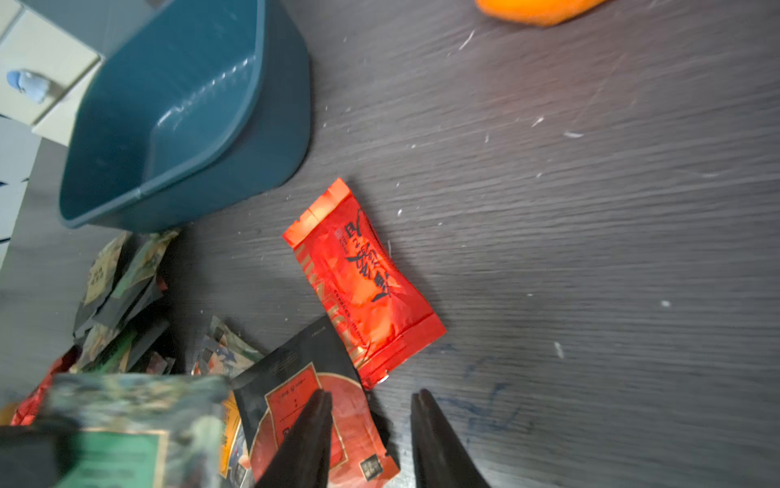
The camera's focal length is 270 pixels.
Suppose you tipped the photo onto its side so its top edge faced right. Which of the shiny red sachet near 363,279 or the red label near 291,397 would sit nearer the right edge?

the shiny red sachet

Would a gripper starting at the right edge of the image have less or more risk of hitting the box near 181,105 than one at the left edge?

less

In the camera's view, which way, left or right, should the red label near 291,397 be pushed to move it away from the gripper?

left

